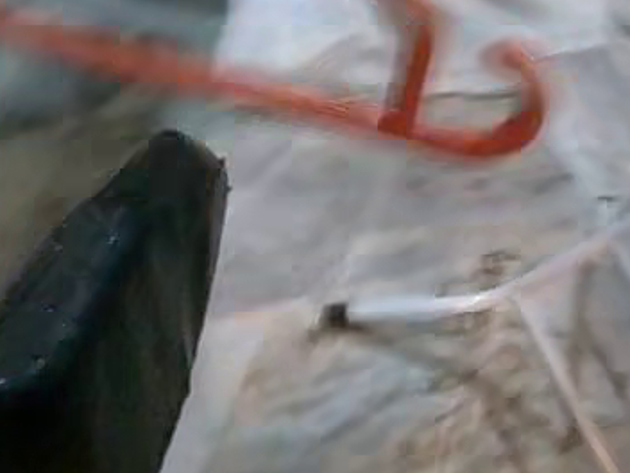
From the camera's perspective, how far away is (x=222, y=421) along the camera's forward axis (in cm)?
85.8

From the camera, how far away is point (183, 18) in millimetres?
774

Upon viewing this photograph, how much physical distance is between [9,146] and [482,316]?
25.39 inches

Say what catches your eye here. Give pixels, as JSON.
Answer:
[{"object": "hanger", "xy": [396, 119]}]

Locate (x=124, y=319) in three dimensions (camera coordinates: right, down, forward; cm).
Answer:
(-1.7, 0.7, 7.0)

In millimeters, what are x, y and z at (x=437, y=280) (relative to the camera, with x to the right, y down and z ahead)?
(171, 61, 1014)

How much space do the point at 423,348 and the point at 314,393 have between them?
16.1cm

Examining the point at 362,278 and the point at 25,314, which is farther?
the point at 362,278

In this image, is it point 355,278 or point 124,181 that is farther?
point 355,278

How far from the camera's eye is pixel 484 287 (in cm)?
103.4

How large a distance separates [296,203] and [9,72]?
38.7 cm

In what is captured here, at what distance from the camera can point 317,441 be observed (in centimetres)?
87.7

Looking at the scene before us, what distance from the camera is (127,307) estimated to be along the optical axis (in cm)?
7.1

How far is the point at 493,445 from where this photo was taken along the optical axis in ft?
3.06

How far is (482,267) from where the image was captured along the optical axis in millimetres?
1049

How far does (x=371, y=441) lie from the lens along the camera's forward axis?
893 millimetres

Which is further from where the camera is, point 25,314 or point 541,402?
point 541,402
